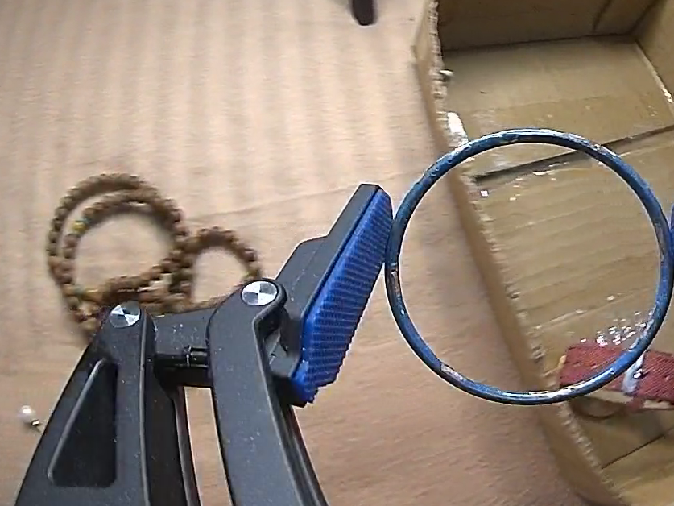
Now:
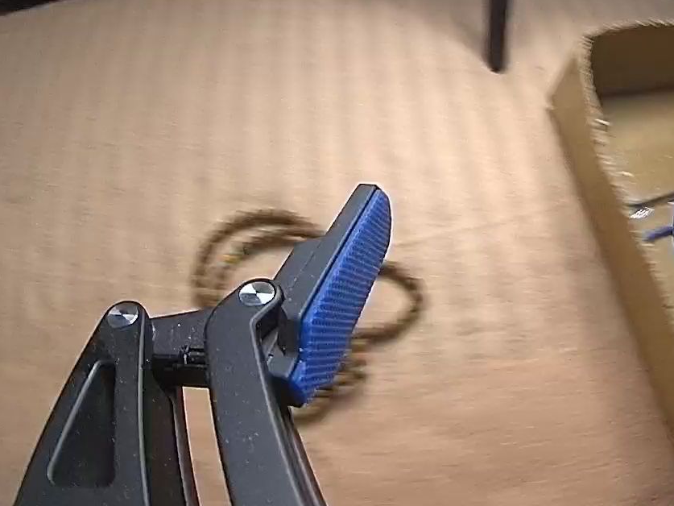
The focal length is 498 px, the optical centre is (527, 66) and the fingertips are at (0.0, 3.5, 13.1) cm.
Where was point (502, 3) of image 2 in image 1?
out of view
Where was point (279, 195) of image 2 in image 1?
[127, 159]
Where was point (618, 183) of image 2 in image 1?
[453, 143]
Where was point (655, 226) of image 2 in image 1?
[521, 196]
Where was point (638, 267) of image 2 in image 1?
[483, 245]
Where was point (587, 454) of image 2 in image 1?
[447, 455]
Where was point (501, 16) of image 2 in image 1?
out of view
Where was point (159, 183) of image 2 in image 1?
[25, 150]
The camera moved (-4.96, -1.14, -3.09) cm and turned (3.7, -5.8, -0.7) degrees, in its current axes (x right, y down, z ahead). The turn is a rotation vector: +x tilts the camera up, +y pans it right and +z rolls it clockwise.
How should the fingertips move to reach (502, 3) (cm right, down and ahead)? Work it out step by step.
In image 1: out of view, so can't triangulate
Estimated depth: about 31.1 cm
Right of the camera = (x - centre x) * depth / focal length = (502 - 527) * 31.1 / 498 = -1.6 cm
Down from the camera = (y - centre y) * depth / focal length = (3 - 66) * 31.1 / 498 = -3.9 cm
Offset = (right, down, depth) - fingertips = (-1.6, -3.9, 31.1) - (0.0, 3.5, 13.1) = (-1.6, -7.4, 18.0) cm
If I closed now, would that point be between the fingertips? no
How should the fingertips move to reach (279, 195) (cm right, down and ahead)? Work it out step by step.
In image 1: (127, 159)
Lens distortion: too large to triangulate
Estimated depth: about 22.9 cm
Right of the camera: about -12.9 cm
Down from the camera: about 6.7 cm
Offset = (right, down, depth) - fingertips = (-12.9, 6.7, 22.9) - (0.0, 3.5, 13.1) = (-12.9, 3.2, 9.8) cm
If I closed now, would that point be between the fingertips? no
